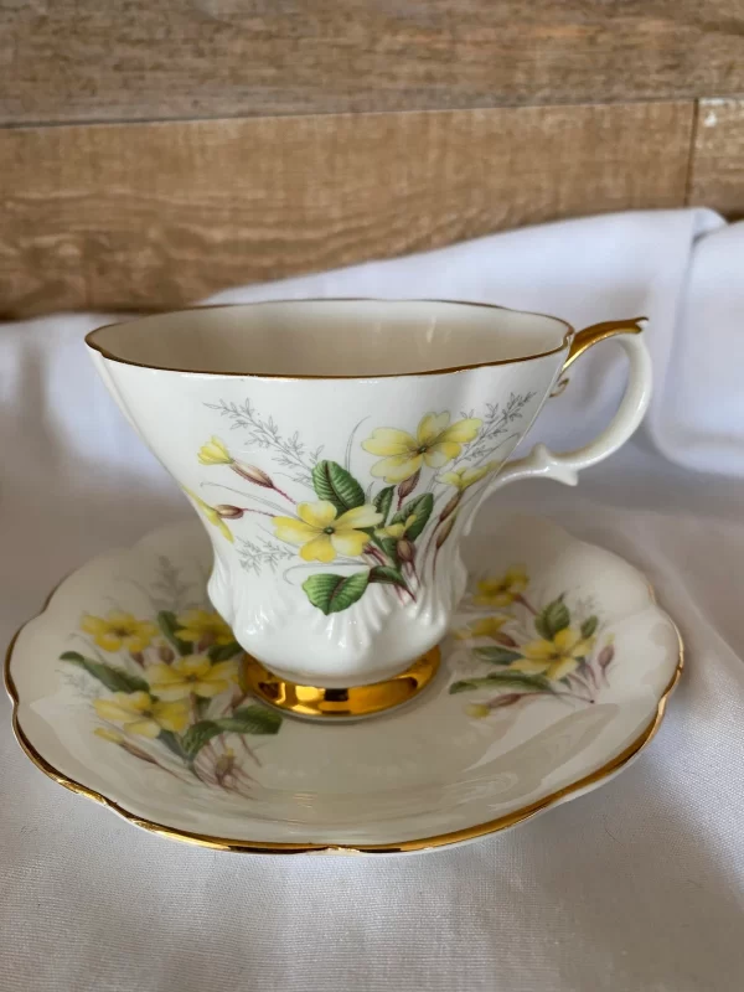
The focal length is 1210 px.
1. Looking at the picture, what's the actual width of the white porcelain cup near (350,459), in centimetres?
8.9 centimeters
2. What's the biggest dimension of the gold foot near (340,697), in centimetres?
3.6 centimeters
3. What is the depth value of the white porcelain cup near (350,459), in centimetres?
21.0 centimeters
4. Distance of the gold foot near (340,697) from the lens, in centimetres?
24.3 centimeters
